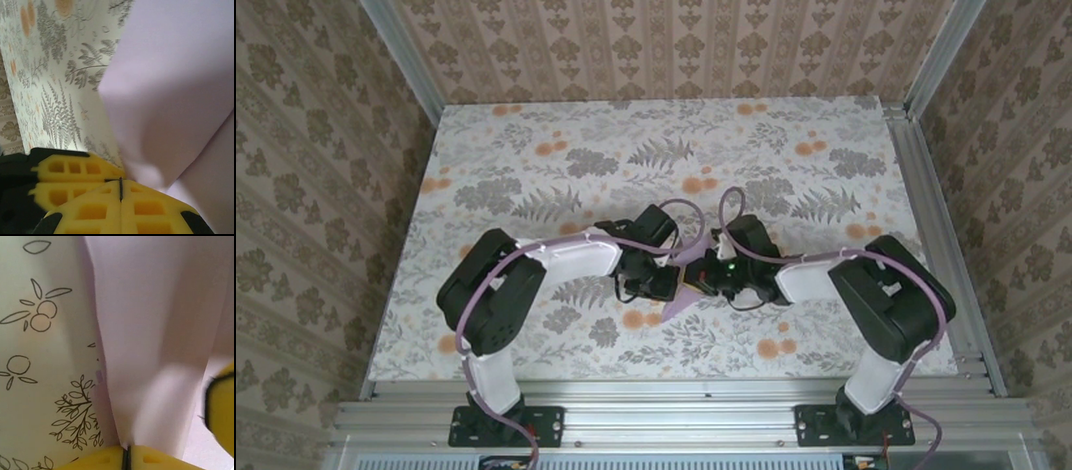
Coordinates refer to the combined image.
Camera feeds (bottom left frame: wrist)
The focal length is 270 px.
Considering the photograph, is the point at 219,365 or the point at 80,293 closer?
the point at 80,293

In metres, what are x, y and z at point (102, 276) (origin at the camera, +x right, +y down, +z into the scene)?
(-0.004, -0.021, 0.075)

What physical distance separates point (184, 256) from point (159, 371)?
3.6 centimetres

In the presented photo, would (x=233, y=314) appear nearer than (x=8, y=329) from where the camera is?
No

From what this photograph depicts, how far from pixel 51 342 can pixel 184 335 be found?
1.63 inches

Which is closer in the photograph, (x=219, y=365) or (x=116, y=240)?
(x=116, y=240)

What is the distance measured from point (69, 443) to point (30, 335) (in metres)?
0.036

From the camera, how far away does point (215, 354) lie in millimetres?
93

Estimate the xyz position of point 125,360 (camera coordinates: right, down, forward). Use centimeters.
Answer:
(0.3, 0.2, 8.3)

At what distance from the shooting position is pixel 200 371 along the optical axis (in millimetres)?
93

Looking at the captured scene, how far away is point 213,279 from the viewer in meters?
0.085

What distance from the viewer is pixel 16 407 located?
7.6 centimetres

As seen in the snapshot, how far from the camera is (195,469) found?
0.231ft

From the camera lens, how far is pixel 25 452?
0.080 metres

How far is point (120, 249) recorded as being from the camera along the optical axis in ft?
0.243

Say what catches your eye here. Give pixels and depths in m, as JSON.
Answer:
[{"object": "paper", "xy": [160, 316], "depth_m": 0.083}]

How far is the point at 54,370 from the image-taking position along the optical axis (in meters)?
0.077

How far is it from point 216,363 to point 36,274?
65 millimetres
